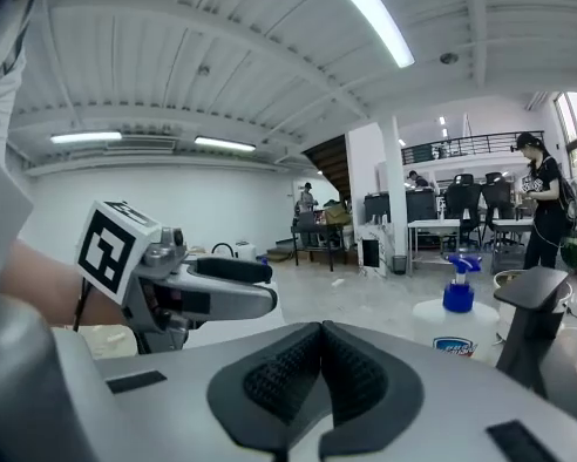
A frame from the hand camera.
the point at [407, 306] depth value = 1.7 meters
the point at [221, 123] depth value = 3.0 meters
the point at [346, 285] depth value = 2.6 meters
